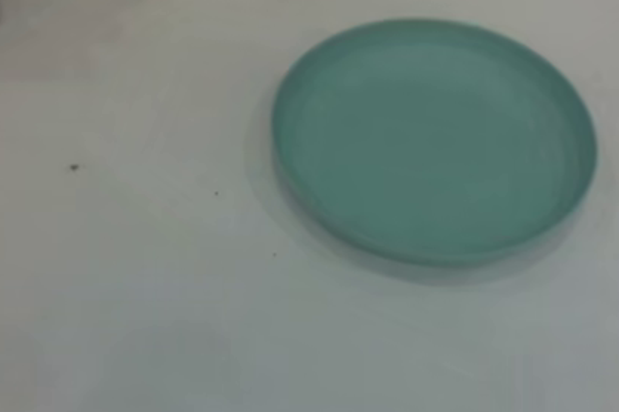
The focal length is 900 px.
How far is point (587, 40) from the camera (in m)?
0.63
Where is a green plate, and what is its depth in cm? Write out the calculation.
Location: (431, 138)
Opposite edges: (274, 142), (594, 142)
Span in pixels = 594 - 274 = 320 px
Physical span ~ 20.0 cm
Distance = focal length * physical span / span in pixels = 900 * 20.0 / 320 = 56.2 cm
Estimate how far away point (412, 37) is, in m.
0.62
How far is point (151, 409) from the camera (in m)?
0.48
